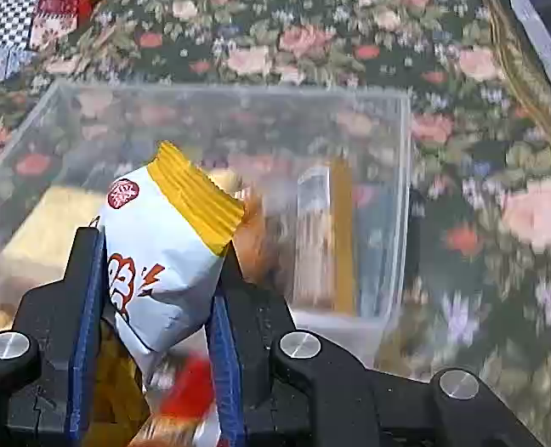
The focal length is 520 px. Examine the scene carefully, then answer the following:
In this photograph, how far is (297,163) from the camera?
1.199 feet

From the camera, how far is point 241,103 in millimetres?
341

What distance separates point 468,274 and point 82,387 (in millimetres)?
271

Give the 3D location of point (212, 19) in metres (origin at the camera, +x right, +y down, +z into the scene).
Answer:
(-0.076, -0.259, 0.636)

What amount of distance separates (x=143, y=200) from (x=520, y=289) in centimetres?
25.9

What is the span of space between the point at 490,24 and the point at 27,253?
1.842ft

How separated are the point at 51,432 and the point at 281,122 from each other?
0.298 metres

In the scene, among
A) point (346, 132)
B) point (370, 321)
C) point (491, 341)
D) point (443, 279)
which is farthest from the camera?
point (346, 132)

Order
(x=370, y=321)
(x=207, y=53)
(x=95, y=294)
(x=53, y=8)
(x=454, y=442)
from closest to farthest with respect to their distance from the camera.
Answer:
(x=454, y=442)
(x=95, y=294)
(x=370, y=321)
(x=207, y=53)
(x=53, y=8)

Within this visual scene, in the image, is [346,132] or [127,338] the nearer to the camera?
[127,338]

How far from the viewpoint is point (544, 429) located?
242 mm

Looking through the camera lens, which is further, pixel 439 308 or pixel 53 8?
pixel 53 8

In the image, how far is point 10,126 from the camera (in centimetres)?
45.4

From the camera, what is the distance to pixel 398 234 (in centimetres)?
24.9

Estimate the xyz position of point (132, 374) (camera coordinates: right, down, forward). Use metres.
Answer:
(-0.029, 0.033, 0.107)

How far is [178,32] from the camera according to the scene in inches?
24.48

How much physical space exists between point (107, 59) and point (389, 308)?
48.9 centimetres

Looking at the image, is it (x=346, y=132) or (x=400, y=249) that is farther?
(x=346, y=132)

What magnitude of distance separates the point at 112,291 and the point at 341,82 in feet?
1.602

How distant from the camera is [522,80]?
50.6cm

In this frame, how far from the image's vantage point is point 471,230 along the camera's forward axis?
319 millimetres

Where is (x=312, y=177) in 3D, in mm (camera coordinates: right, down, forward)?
(23, -28, 332)

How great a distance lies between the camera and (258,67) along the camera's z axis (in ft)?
1.890
